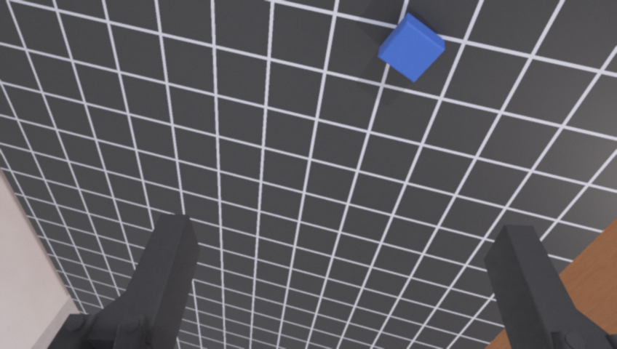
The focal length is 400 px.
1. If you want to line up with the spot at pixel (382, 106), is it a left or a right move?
Right.
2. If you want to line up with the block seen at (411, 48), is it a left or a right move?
Right.
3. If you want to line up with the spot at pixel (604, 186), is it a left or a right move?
Right.
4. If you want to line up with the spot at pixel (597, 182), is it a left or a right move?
Right.
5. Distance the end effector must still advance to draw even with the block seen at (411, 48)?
~0.140 m.
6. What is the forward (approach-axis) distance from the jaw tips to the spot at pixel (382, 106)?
~0.155 m.
